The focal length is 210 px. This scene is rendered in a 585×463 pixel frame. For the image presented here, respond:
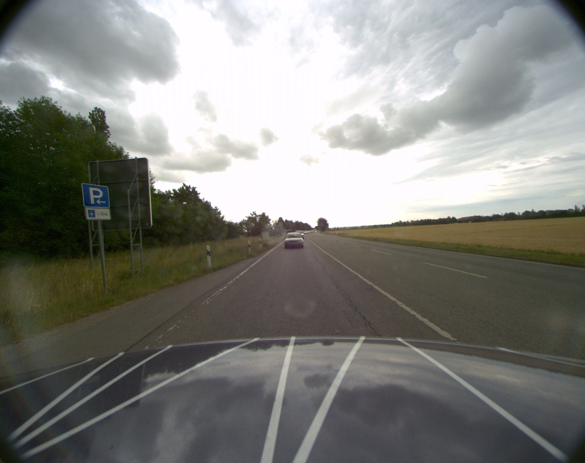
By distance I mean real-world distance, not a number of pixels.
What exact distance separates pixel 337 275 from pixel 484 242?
55.5 feet

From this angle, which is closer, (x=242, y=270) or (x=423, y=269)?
(x=423, y=269)

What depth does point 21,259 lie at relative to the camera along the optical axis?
34.4 ft

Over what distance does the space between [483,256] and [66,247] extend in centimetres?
2381

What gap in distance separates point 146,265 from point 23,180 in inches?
372

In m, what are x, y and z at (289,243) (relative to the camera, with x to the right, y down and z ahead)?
(-0.34, 0.89, 18.39)

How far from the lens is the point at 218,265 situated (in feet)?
32.0

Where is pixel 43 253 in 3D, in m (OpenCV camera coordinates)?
(-13.25, 1.02, 10.89)

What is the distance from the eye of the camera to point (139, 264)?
9.75 m

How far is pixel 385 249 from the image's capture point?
51.5 ft

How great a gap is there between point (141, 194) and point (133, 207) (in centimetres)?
59

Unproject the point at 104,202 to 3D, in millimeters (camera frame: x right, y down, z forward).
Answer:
(-5233, -870, 5685)

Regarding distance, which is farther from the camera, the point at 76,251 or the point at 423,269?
the point at 76,251

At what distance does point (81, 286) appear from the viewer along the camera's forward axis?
5.89 m

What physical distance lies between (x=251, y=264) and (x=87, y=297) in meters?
6.39

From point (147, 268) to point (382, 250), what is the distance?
14213 mm

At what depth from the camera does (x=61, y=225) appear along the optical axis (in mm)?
11539

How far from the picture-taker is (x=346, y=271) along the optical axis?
321 inches

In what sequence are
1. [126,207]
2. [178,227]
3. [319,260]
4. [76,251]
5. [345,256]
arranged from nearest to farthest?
[126,207], [319,260], [345,256], [76,251], [178,227]

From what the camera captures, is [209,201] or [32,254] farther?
[209,201]

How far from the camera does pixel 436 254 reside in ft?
40.6

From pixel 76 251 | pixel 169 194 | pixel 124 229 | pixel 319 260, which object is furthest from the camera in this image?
pixel 169 194

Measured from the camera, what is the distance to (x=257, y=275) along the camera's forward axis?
7.94 m
